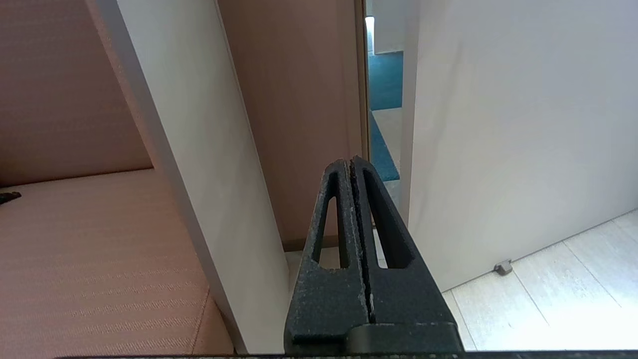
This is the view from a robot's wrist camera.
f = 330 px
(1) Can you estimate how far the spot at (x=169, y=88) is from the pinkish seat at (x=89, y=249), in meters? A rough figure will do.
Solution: 0.38 meters.
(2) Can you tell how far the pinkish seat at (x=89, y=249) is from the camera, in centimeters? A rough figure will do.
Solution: 58 centimeters.
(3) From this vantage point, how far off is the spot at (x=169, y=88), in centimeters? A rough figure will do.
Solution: 39 centimeters.
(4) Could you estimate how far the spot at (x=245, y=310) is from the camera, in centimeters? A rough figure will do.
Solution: 55 centimeters.
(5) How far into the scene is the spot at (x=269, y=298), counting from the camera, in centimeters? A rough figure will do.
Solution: 73 centimeters.
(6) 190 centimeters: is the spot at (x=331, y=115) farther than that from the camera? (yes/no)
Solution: No.
